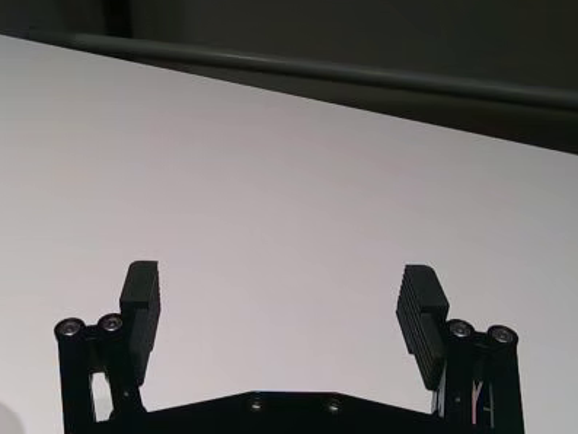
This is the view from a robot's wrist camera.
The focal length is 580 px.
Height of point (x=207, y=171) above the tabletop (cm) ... 0.0
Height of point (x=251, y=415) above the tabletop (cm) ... 11.4
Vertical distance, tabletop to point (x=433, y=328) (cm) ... 9.2
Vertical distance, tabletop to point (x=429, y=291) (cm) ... 9.1
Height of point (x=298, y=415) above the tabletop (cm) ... 11.4
